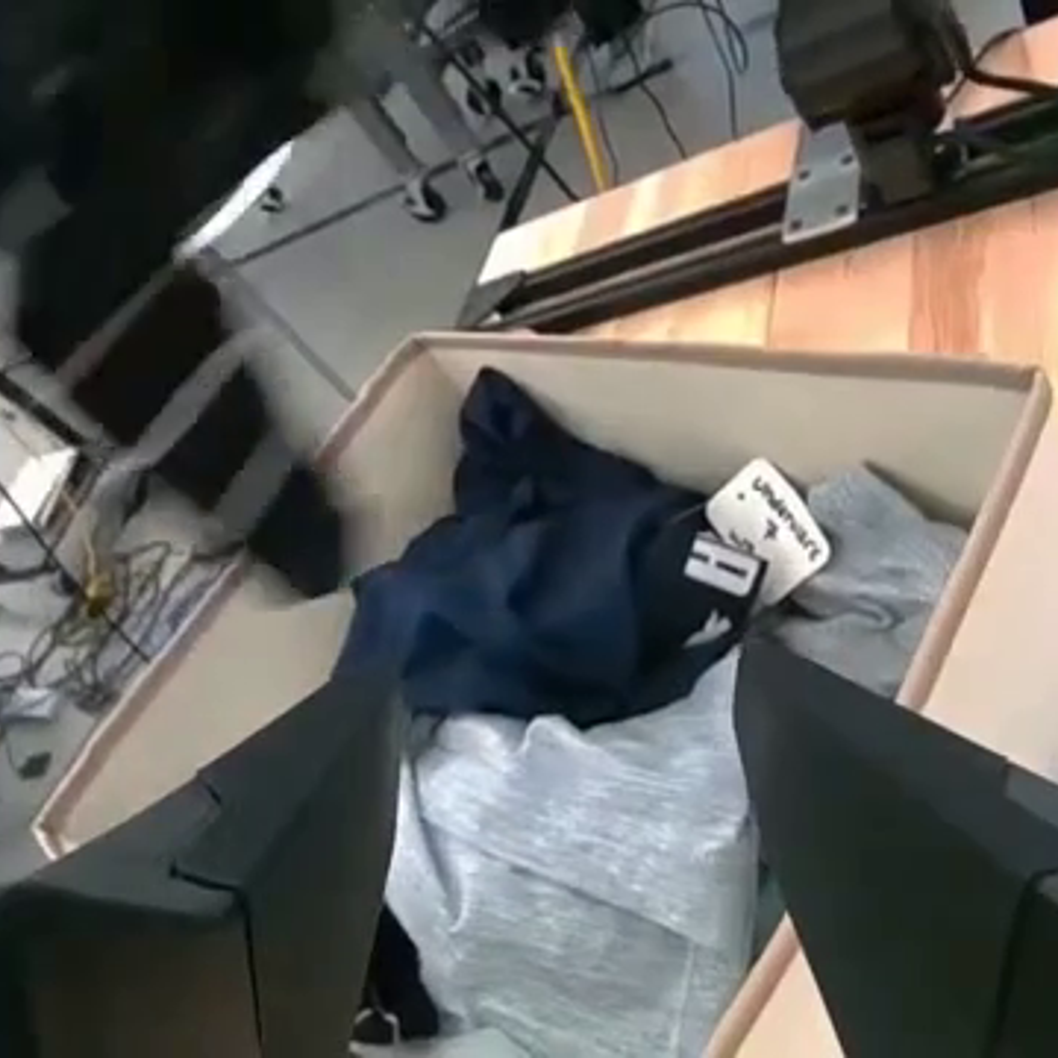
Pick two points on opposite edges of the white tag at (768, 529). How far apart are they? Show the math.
Physical size ≈ 4.7 cm
Opposite edges: (731, 477), (805, 580)
Size in the image = √((805 − 731)² + (580 − 477)²) = 127 px
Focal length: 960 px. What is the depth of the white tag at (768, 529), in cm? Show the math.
Depth = focal length × physical size ÷ size in the image = 960 × 4.7 ÷ 127 = 35.5 cm
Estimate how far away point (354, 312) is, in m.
2.98
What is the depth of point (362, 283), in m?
3.07
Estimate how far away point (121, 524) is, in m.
3.19
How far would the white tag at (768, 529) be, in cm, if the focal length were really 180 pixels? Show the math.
Depth = focal length × physical size ÷ size in the image = 180 × 4.7 ÷ 127 = 6.7 cm
